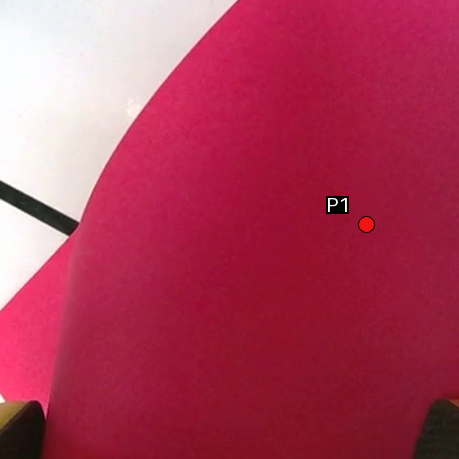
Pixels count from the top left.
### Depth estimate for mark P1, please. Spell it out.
four inches

